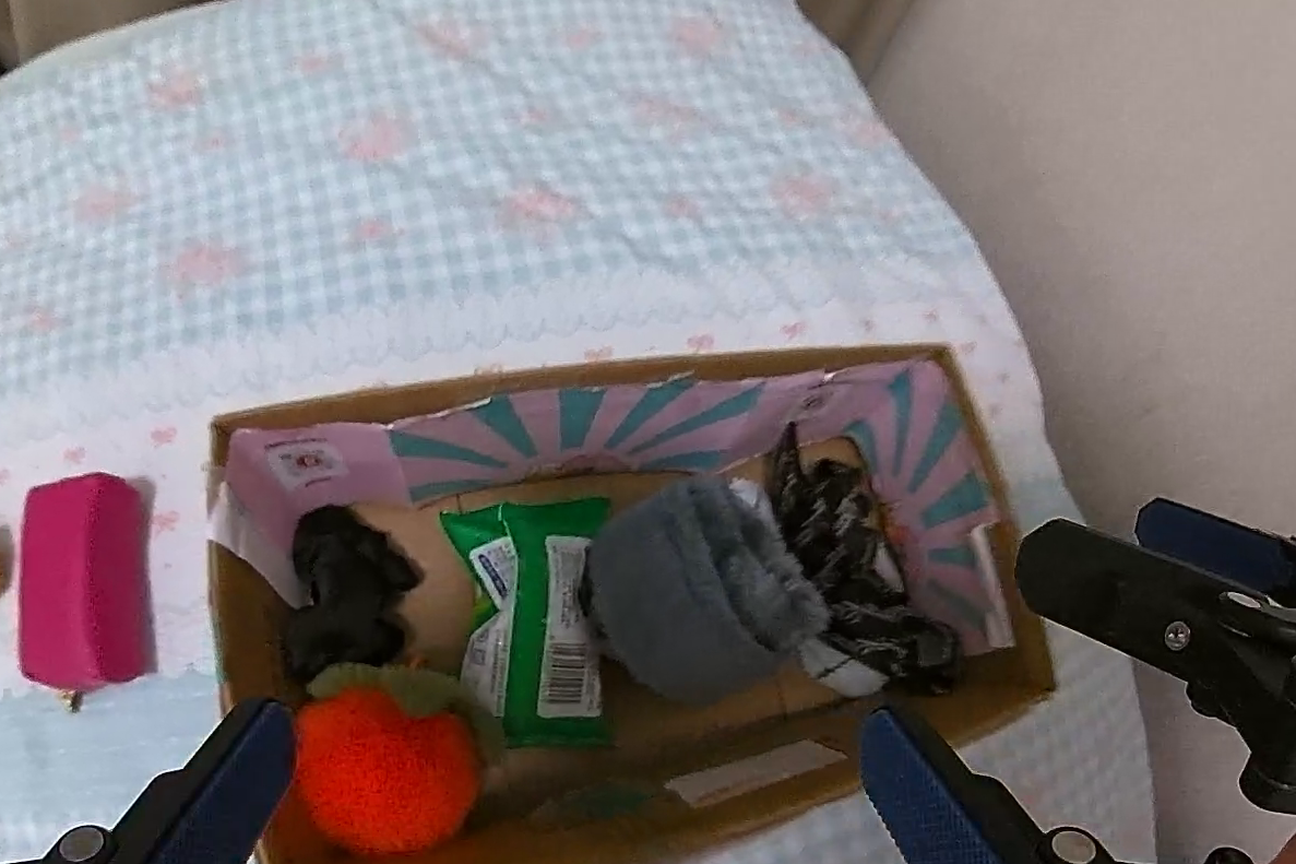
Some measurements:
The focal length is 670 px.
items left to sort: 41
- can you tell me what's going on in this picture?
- an open cardboard box with a patterned lining sits on a checked, floral cloth, holding a mix of soft items and a packet. a bright pink item lies outside the box, and gripper jaws show at the bottom and right edges.
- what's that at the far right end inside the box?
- a bunched-up black and white patterned cloth
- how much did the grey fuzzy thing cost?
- i can't tell its price from a photo.
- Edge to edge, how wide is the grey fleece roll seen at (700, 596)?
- 0.089 metres.
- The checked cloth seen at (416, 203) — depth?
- 0.416 metres.
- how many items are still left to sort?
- there are 41 items left to sort.
